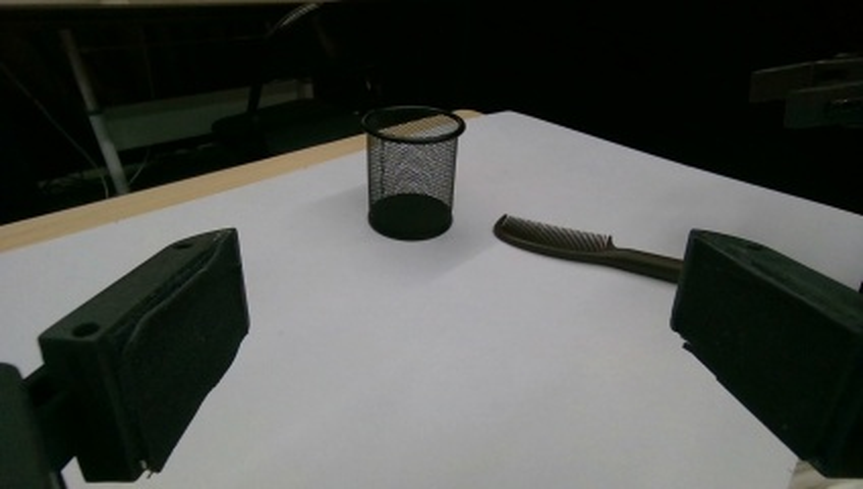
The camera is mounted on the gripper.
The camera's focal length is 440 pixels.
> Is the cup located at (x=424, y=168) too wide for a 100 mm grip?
no
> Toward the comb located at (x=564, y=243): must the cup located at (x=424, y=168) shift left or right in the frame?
right
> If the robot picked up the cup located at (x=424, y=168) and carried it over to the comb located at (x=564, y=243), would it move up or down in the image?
down
